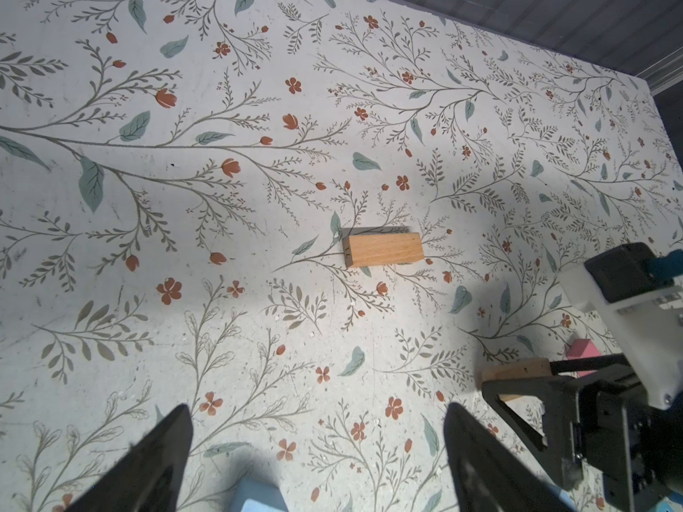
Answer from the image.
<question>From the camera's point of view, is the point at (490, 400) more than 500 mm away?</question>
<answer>nope</answer>
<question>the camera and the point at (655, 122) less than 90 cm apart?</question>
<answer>yep</answer>
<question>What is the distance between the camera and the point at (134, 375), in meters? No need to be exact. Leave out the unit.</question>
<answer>0.18</answer>
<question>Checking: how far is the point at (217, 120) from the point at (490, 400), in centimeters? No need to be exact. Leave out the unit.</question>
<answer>33</answer>
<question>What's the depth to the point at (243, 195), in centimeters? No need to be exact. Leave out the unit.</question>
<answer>24</answer>
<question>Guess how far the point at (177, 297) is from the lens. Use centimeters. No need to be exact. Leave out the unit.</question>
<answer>20</answer>
